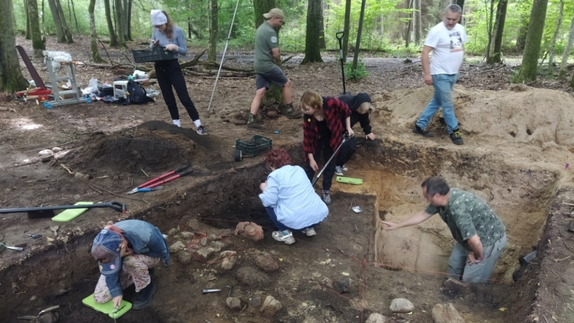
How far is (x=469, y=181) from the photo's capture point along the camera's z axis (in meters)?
5.55

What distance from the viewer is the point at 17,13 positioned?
82.7ft

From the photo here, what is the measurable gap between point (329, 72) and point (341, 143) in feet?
25.0

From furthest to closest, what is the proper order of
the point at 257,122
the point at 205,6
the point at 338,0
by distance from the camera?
the point at 338,0 → the point at 205,6 → the point at 257,122

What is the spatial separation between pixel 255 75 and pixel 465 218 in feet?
30.0

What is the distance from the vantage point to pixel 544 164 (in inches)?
203

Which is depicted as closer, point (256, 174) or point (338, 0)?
point (256, 174)

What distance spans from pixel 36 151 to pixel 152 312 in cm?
386

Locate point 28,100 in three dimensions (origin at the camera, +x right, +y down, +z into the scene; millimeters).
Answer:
(-5818, -1379, 7844)

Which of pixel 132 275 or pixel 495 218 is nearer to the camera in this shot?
pixel 132 275

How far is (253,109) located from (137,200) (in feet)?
10.0

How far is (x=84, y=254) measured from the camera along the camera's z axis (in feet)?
10.9

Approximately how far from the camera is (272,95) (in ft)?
24.5

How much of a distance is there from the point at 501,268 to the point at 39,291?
538 cm

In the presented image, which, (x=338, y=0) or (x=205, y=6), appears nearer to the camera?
(x=205, y=6)

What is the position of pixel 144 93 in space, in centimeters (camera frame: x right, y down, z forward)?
(-345, -166, 846)

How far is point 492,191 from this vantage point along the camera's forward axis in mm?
5340

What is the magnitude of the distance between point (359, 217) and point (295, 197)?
5.44 ft

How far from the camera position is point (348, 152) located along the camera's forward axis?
16.2 feet

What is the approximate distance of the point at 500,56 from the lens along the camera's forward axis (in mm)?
12016

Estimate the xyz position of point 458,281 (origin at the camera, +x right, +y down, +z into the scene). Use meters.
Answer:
(1.71, 1.19, 3.46)

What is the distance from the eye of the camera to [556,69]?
10.7 meters

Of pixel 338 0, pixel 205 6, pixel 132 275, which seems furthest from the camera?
pixel 338 0
